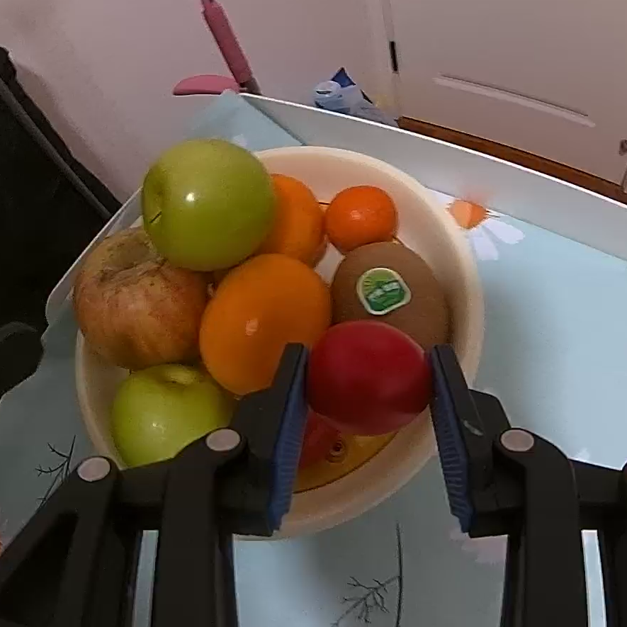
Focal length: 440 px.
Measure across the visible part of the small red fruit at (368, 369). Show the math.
Actual size ~ 3.0 cm
Edges: (368, 321), (368, 435)
Apparent size = 435 - 321 = 114 px
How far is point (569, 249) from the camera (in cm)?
21.3
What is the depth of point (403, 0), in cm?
105.3
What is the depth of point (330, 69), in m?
1.099
